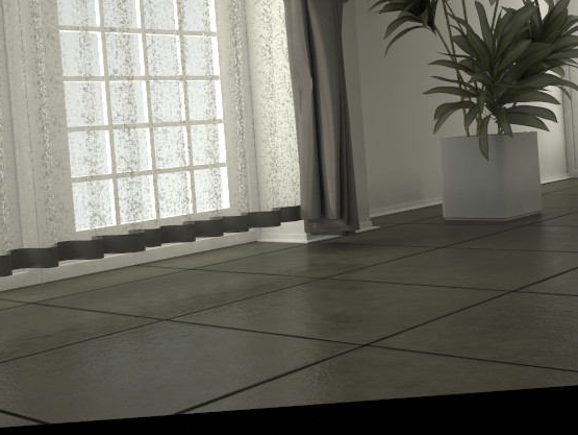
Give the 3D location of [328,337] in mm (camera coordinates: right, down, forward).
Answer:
(83, 248, 1923)

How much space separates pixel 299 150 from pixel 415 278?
0.96m

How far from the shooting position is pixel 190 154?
9.80 feet

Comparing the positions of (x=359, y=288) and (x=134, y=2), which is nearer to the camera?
(x=359, y=288)

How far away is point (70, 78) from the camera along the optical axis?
2.73 metres

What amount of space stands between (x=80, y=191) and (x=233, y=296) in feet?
1.97

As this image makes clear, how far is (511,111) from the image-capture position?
12.4 feet

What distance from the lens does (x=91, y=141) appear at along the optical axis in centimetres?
272

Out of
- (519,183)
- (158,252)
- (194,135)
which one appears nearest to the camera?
(194,135)

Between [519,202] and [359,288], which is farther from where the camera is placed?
[519,202]

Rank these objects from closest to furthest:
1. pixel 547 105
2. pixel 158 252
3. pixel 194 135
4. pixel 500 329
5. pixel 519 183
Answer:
pixel 500 329 → pixel 194 135 → pixel 158 252 → pixel 519 183 → pixel 547 105

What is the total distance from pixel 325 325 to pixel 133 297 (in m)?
0.77

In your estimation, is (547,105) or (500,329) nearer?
(500,329)

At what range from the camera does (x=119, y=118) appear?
2.80 m

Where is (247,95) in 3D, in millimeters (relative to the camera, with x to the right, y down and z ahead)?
(-148, -434, 3269)

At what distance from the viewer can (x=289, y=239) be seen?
11.9 feet

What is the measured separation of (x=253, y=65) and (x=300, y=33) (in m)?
0.20

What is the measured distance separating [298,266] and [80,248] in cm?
67

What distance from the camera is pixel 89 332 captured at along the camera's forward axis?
2.18m

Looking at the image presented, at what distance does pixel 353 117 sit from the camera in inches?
148

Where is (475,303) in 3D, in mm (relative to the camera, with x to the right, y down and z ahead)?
(436, 200, 2148)

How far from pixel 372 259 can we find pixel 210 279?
53 centimetres

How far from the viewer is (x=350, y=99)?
3.75m
